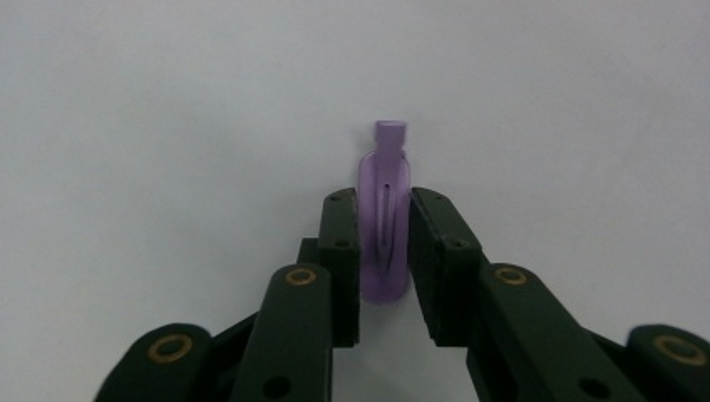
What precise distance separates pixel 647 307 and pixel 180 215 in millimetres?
146

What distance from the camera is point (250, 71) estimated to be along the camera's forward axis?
0.365ft

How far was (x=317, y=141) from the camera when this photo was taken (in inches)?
4.38

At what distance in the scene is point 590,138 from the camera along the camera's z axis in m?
0.111

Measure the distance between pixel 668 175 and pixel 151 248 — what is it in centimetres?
16.1

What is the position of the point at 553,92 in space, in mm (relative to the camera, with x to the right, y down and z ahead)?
(61, -33, 111)

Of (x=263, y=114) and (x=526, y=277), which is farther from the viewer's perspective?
(x=263, y=114)

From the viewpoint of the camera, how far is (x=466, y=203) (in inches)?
4.37

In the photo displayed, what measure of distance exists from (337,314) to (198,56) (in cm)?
8.8

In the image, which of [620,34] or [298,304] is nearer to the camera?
[298,304]

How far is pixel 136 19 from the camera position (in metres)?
0.111

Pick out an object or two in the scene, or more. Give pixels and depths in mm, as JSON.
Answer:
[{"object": "small purple plastic clip", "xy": [385, 220], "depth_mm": 92}]

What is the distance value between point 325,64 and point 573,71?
0.249ft

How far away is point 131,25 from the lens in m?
0.111

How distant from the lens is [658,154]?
0.111 m

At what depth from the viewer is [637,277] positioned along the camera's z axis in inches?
4.37

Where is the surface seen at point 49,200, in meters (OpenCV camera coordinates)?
(-0.094, 0.000, 0.112)

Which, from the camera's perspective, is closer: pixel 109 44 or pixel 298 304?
pixel 298 304
